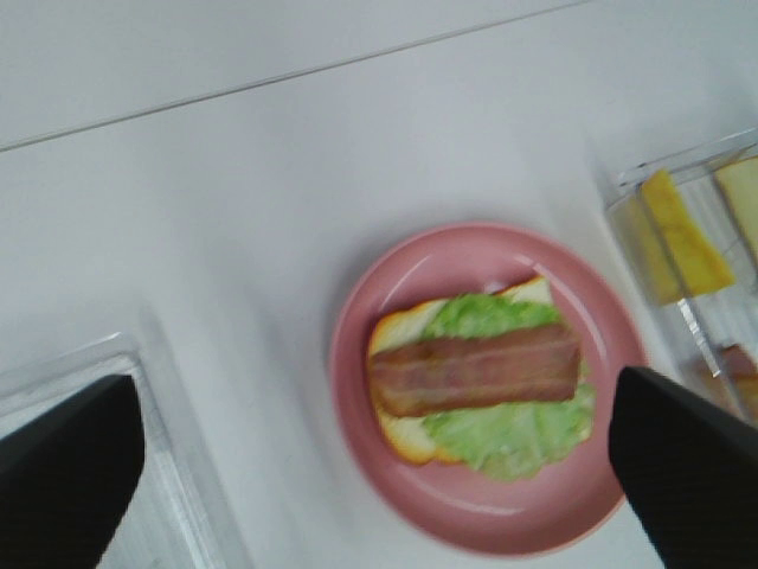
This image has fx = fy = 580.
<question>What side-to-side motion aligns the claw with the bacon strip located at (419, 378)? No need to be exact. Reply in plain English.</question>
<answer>Around 1 inch right.</answer>
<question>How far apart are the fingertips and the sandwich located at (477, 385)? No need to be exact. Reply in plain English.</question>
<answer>That's about 10 inches.</answer>
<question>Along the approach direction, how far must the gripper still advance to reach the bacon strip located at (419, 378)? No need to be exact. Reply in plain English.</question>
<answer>8 inches more.</answer>
